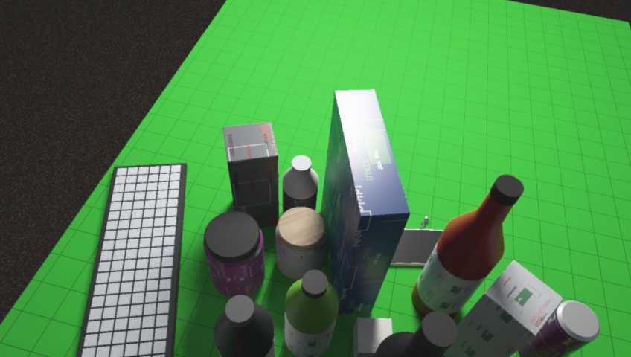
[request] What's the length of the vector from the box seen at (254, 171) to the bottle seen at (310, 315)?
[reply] 0.228 meters
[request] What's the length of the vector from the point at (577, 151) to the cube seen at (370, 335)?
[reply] 0.624 meters
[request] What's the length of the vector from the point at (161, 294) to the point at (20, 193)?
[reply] 1.332 meters
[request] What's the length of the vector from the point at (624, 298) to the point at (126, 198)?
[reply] 0.847 meters
